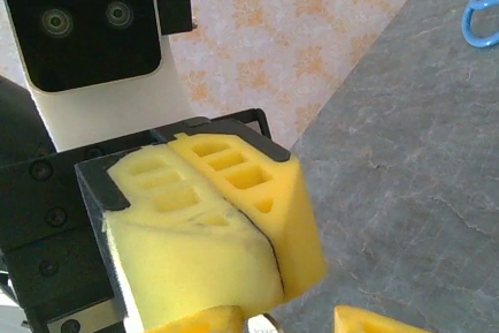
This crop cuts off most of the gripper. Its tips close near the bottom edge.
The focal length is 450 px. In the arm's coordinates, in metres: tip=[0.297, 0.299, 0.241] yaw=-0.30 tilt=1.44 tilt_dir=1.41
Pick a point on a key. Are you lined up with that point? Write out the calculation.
Key: pixel (270, 327)
Where the gripper would land if lowered straight down: (287, 326)
Gap right in the image ≈ -0.010 m
Gap up in the image ≈ 0.006 m
Image right, in the arm's axes = (cos(yaw), sin(yaw)) = (cos(-0.30), sin(-0.30)) = (0.955, -0.296)
Image up, in the arm's axes = (-sin(yaw), cos(yaw)) = (0.296, 0.955)
Move = gap right · image right + gap up · image up = -0.010 · (0.955, -0.296) + 0.006 · (0.296, 0.955) = (-0.008, 0.009) m
New position = tip + move = (0.297, 0.299) + (-0.008, 0.009) = (0.289, 0.308) m
Length of the move = √((-0.008)² + 0.009²) = 0.012 m
Lined up (within 0.02 m)? 0.012 < 0.02, so yes
